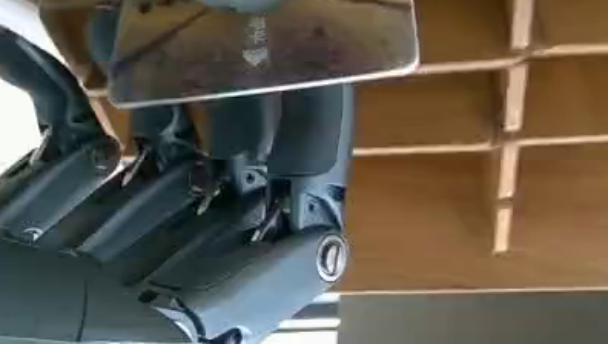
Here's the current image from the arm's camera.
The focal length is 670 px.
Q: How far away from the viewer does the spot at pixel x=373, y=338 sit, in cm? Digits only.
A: 33.4
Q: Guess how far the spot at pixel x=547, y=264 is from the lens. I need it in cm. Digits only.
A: 22.6
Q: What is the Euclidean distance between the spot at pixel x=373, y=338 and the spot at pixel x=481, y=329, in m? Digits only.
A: 0.052
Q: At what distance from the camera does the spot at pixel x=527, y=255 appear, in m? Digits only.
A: 0.229
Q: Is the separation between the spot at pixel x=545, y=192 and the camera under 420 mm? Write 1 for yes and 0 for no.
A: 1
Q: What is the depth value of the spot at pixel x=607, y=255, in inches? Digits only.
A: 8.7
